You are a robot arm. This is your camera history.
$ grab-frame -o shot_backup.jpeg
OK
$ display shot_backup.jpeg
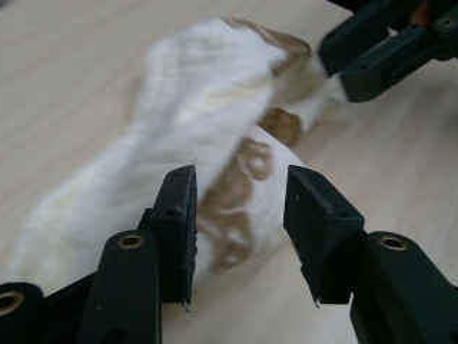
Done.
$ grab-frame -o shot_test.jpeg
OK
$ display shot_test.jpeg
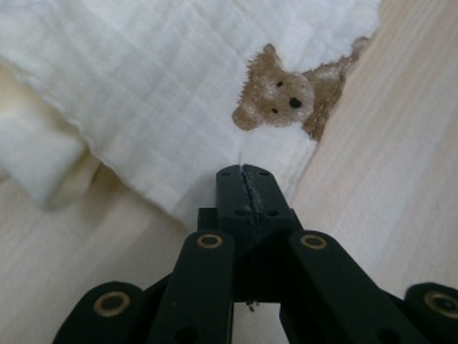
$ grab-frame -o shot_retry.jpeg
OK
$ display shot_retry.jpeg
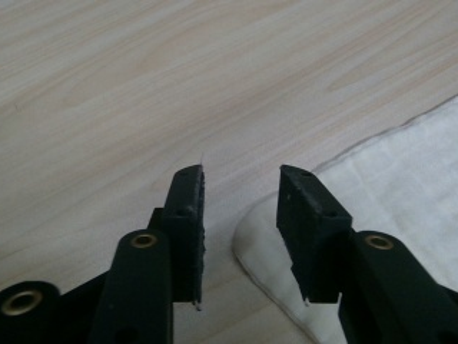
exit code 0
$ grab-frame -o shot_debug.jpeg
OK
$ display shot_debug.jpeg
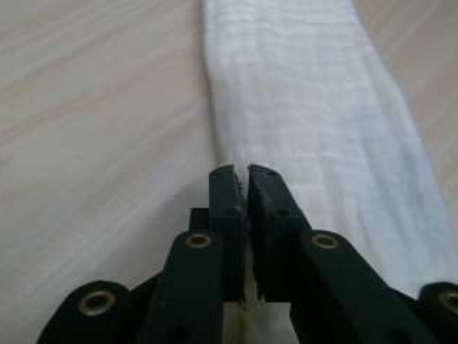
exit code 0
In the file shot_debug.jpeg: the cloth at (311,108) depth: 12.2 cm
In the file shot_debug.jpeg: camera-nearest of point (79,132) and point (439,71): Point (79,132)
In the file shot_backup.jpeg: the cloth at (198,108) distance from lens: 15.7 cm
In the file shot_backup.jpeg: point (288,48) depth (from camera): 18.0 cm
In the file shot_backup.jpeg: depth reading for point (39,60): 23.4 cm
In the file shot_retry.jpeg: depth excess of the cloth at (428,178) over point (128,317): 9.0 cm
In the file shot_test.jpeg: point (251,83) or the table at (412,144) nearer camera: Point (251,83)
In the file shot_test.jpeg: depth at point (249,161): 10.2 cm
